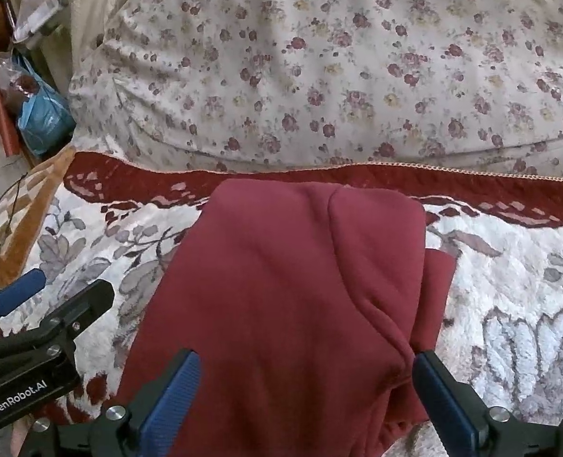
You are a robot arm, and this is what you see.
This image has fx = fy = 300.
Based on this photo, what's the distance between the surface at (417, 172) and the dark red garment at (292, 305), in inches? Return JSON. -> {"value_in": 13.1}
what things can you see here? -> folded cloth, patterned blanket, floral fabric, blue plastic bag, gripper
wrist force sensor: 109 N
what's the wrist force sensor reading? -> the wrist force sensor reads 109 N.
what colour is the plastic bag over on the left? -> the plastic bag is blue.
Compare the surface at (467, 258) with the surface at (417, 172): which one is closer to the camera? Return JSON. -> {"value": "surface at (467, 258)"}
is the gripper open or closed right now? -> open
